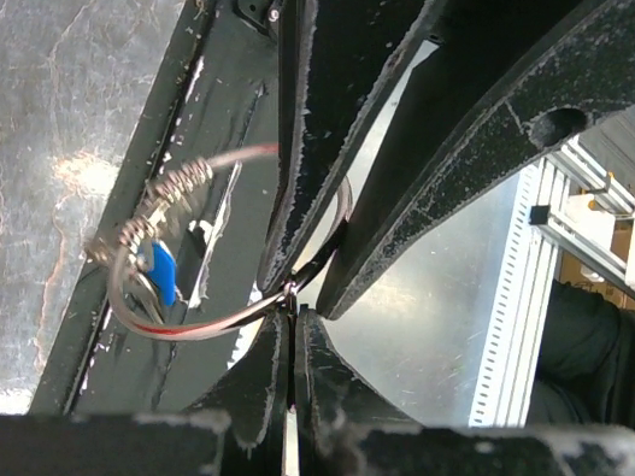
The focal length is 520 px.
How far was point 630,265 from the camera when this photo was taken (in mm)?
865

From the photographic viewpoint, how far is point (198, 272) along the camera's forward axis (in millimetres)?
432

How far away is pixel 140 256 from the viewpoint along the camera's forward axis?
40.2 cm

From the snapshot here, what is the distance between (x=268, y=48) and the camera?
0.487 metres

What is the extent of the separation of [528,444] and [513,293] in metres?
0.725

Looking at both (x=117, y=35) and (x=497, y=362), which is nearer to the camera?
(x=117, y=35)

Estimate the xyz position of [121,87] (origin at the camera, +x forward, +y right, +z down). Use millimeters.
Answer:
(403, -154, -118)

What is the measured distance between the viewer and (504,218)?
0.705 m

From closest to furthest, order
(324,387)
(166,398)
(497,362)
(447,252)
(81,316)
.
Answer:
(324,387) < (81,316) < (166,398) < (447,252) < (497,362)

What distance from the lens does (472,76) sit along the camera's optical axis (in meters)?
0.089

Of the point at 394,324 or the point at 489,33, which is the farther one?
the point at 394,324

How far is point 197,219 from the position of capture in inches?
17.18

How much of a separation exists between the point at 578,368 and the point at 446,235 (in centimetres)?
48.4

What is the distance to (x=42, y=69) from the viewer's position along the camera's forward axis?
369 mm

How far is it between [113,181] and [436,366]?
0.420 meters

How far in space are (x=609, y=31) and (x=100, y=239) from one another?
0.383 metres

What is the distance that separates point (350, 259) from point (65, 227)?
0.319 metres

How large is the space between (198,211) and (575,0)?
1.288ft

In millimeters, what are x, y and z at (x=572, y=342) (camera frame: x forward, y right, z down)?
(908, 441, 182)

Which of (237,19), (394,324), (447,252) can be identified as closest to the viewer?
(237,19)

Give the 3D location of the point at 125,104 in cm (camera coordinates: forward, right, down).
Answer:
(40.5, -15.1, -10.5)

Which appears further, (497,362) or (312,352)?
(497,362)

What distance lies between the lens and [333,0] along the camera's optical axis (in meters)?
0.076
